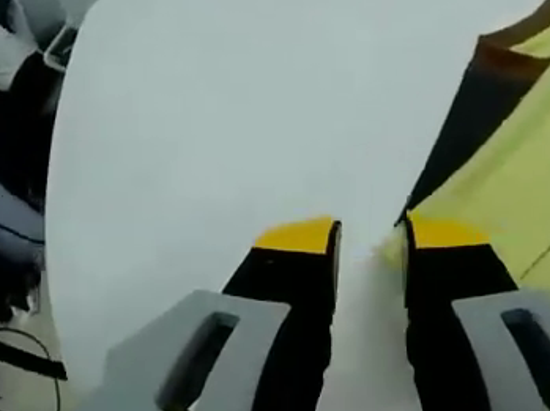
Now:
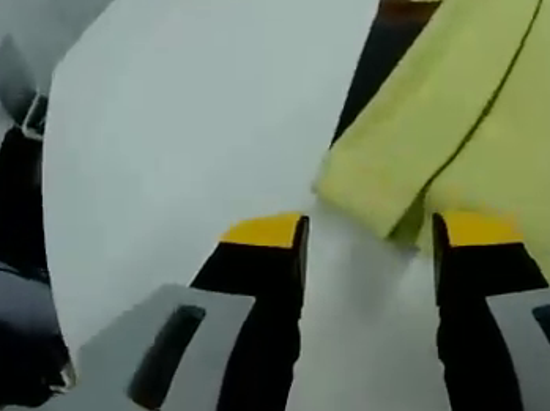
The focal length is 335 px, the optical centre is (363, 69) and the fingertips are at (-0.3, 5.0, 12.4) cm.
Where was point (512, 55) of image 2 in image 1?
out of view
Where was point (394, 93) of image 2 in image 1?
[496, 156]
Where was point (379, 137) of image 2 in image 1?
[483, 203]
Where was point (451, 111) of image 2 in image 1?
out of view
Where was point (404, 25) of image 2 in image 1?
[503, 76]
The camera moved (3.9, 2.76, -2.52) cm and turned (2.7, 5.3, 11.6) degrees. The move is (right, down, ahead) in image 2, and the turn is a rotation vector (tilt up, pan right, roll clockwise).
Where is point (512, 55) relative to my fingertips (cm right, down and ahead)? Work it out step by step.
Same point in image 1: out of view, so can't triangulate
Depth by eye: about 16.2 cm
Right of the camera: about 7.8 cm
Down from the camera: about -0.7 cm
Offset = (right, down, depth) - fingertips = (7.8, -0.7, 16.2) - (-0.3, 5.0, 12.4) = (8.1, -5.7, 3.8) cm
Between the fingers? no
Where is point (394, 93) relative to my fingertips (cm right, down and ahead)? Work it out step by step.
Same point in image 1: (496, 156)
Lens distortion: too large to triangulate
Depth by eye: about 17.5 cm
Right of the camera = (x - centre x) * depth / focal length = (394 - 363) * 17.5 / 335 = 1.6 cm
Down from the camera = (y - centre y) * depth / focal length = (93 - 69) * 17.5 / 335 = 1.3 cm
Offset = (right, down, depth) - fingertips = (1.6, 1.3, 17.5) - (-0.3, 5.0, 12.4) = (1.9, -3.7, 5.1) cm
Between the fingers? no
